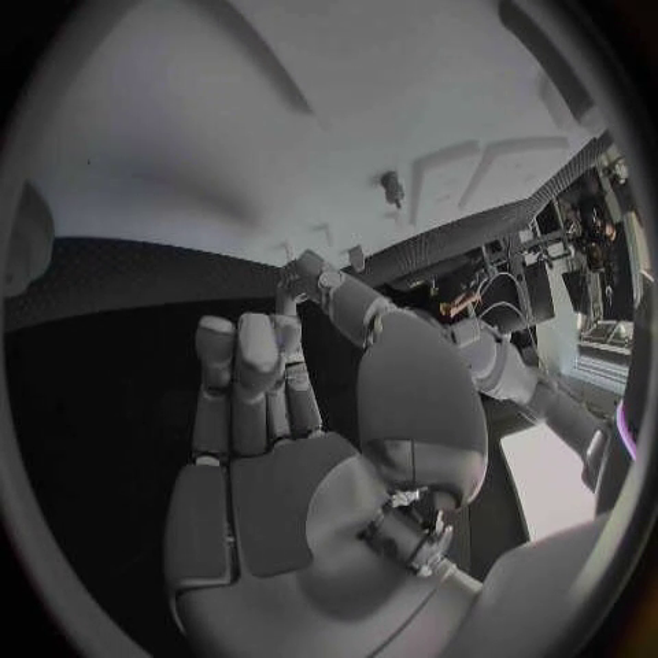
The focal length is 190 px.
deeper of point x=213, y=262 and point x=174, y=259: point x=213, y=262
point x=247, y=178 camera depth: 8.1 cm
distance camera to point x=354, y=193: 12.4 cm
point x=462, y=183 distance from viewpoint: 11.7 cm
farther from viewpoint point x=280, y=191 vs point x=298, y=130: point x=280, y=191
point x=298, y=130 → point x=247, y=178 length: 3.4 cm
